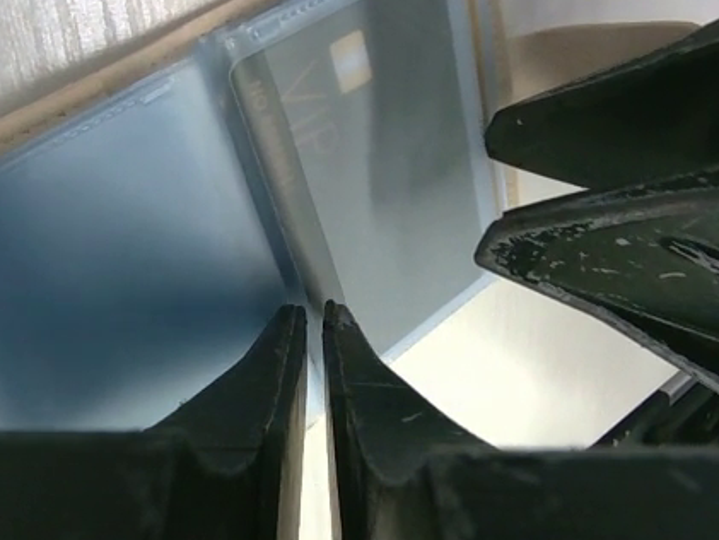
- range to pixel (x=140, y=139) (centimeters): 11.3
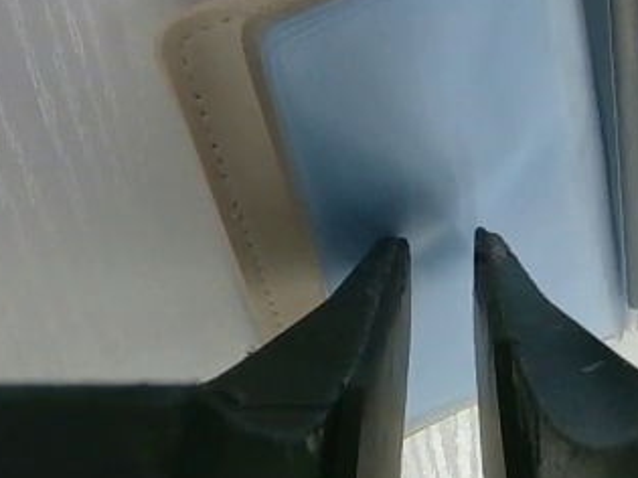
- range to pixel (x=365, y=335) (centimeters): 9.6
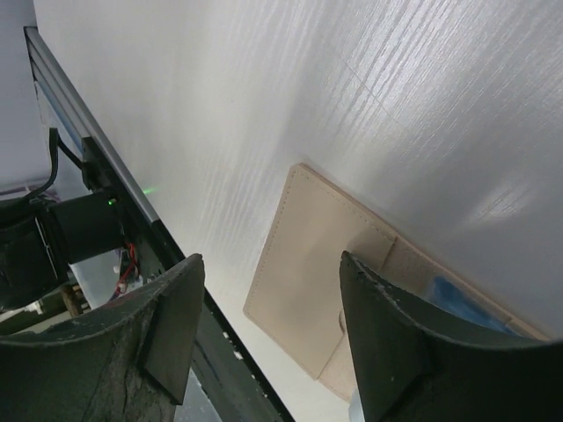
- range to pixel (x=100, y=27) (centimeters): 27.6
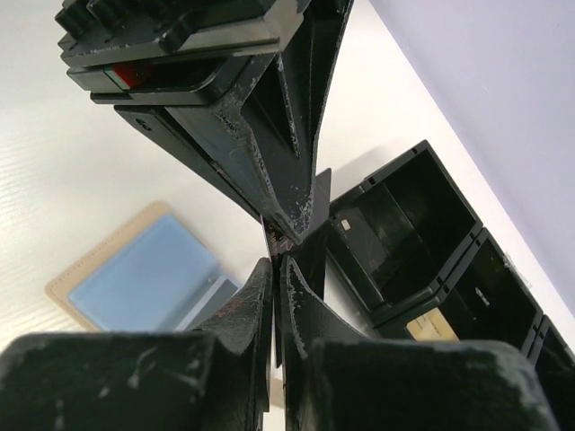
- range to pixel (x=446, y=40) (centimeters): 58.0
